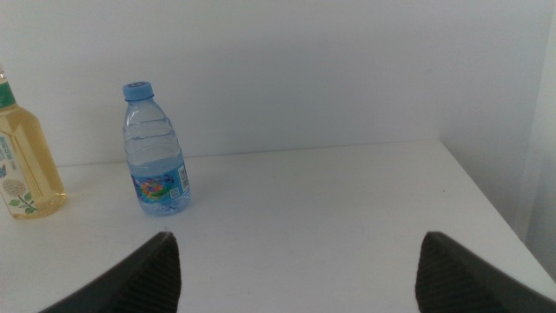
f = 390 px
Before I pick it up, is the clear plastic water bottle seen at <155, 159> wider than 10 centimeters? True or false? False
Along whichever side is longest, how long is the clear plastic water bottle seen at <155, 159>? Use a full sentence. At full length, the clear plastic water bottle seen at <155, 159> measures close to 16.7 centimeters.
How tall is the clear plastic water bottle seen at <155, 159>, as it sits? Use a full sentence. The clear plastic water bottle seen at <155, 159> stands 16.1 centimeters high.
